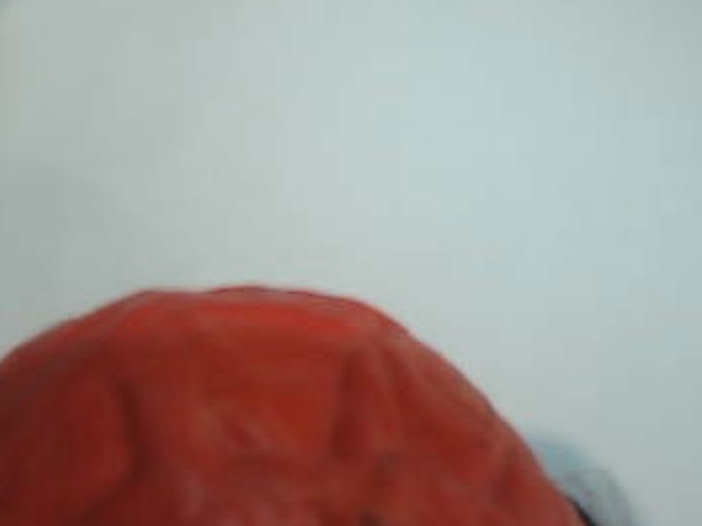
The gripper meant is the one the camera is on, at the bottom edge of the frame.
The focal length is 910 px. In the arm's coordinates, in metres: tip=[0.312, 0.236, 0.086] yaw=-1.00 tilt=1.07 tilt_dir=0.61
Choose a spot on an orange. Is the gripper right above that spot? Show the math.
Orange: pixel (211, 489)
Where the gripper would land: (234, 517)
Offset right in the image ≈ 0.003 m
Offset up in the image ≈ -0.002 m
Image right, in the arm's axes = (cos(yaw), sin(yaw)) = (cos(-1.00), sin(-1.00)) = (0.540, -0.841)
Image up, in the arm's axes = (-sin(yaw), cos(yaw)) = (0.841, 0.540)
Move = offset right × image right + offset up × image up = 0.003 × (0.540, -0.841) + (-0.002) × (0.841, 0.540) = (0.000, -0.004) m
Target = tip + move = (0.312, 0.236) + (0.000, -0.004) = (0.312, 0.232) m
Distance to move = √(0.000² + (-0.004)²) = 0.004 m
Lined up (within 0.02 m)? 0.004 < 0.02, so yes
